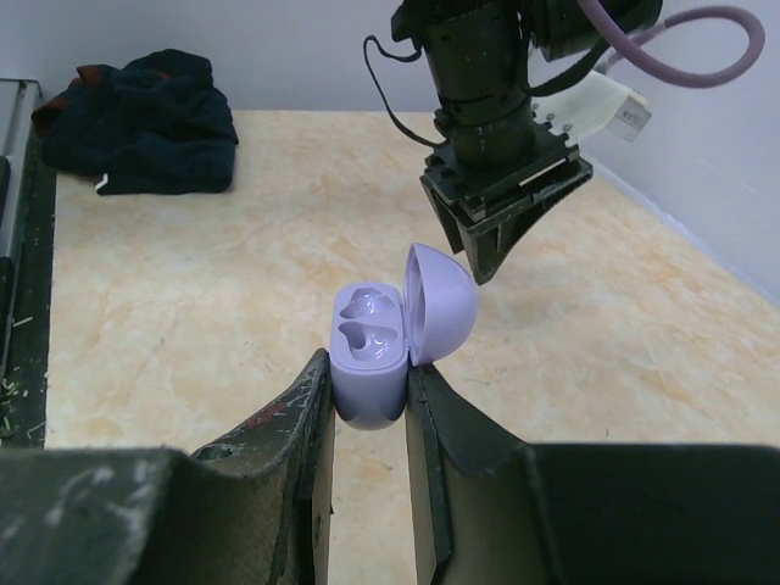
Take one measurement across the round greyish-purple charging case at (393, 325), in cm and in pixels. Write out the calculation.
Actual span ≈ 4.7 cm
Opposite edges: (334, 395), (451, 258)
Span in the image = sqrt((451 - 334)^2 + (395 - 258)^2) = 180 px
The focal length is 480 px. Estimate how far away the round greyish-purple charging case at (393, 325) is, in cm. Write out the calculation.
Distance from the camera = focal length * actual span / span in the image = 480 * 4.7 / 180 = 12.5 cm
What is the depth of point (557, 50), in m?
0.27
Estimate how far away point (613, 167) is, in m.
0.73
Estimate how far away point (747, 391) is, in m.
0.42
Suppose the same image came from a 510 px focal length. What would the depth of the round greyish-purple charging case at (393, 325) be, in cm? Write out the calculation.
Distance from the camera = focal length * actual span / span in the image = 510 * 4.7 / 180 = 13.3 cm
